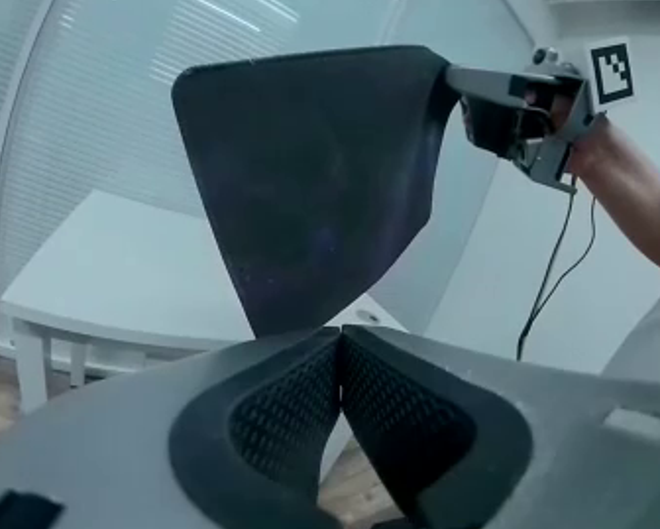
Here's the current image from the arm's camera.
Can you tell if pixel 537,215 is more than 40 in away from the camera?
Yes.
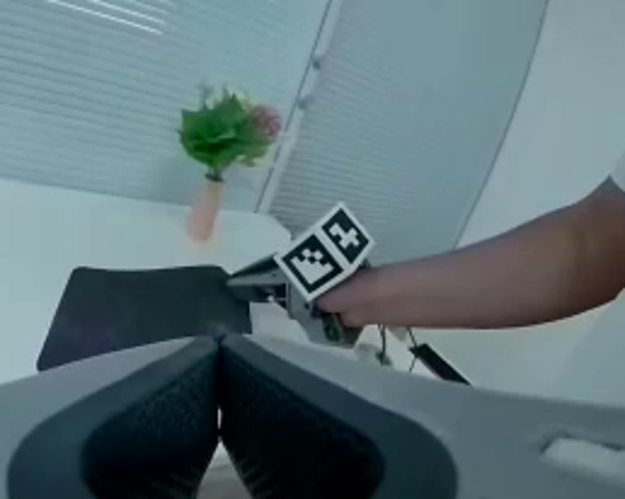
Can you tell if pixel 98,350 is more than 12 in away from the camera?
Yes.
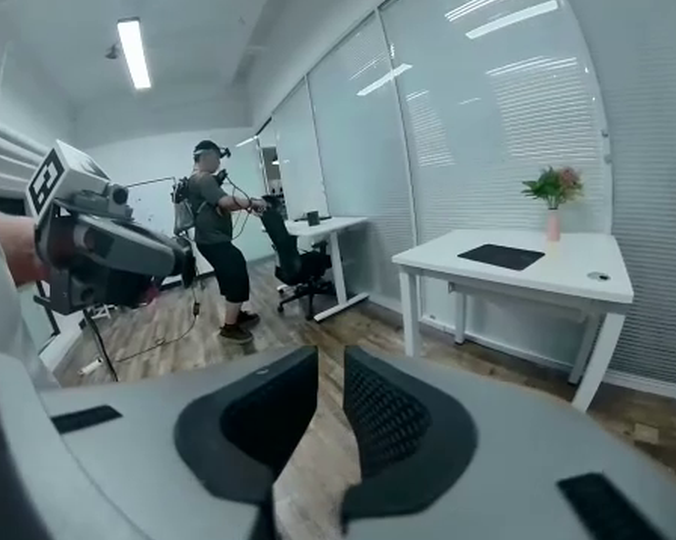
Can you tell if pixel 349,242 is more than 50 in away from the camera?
Yes.
